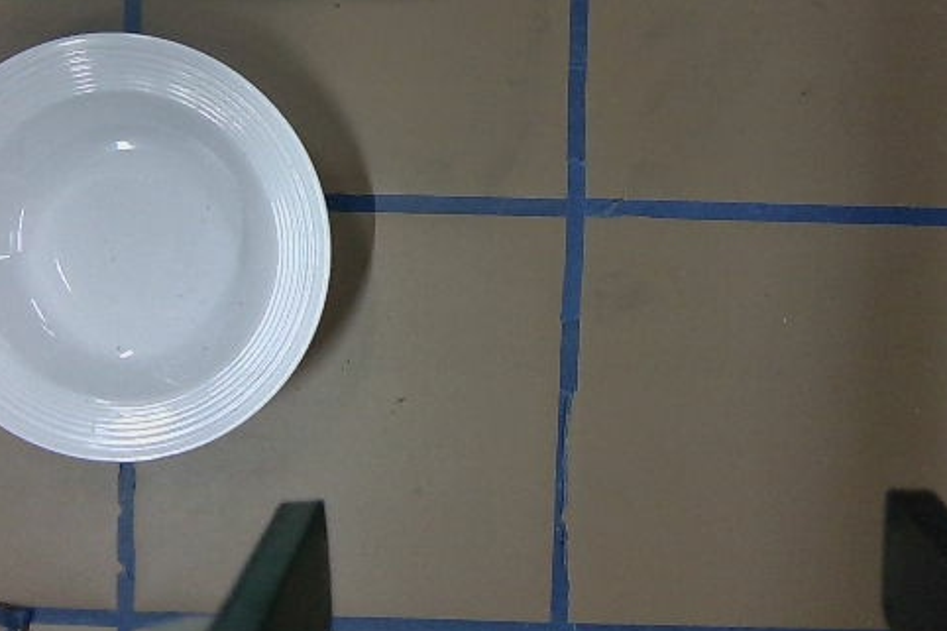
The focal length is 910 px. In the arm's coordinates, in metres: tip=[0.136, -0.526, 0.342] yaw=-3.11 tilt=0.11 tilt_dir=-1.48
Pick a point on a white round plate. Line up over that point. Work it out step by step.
White round plate: at (120, 246)
Where the gripper would land: (562, 301)
Gap right in the picture: about -0.240 m
Gap up in the picture: about 0.036 m
Picture right, in the arm's axes = (cos(yaw), sin(yaw)) = (cos(-3.11), sin(-3.11)) = (-1.000, -0.032)
Picture up, in the arm's axes = (-sin(yaw), cos(yaw)) = (0.032, -1.000)
Move = gap right * picture right + gap up * picture up = -0.240 * (-1.000, -0.032) + 0.036 * (0.032, -1.000) = (0.241, -0.028) m
Goal = tip + move = (0.136, -0.526) + (0.241, -0.028) = (0.377, -0.554) m
Length of the move = sqrt(0.241^2 + (-0.028)^2) = 0.243 m
Lined up before the move (within 0.02 m)? 0.243 >= 0.02, so no
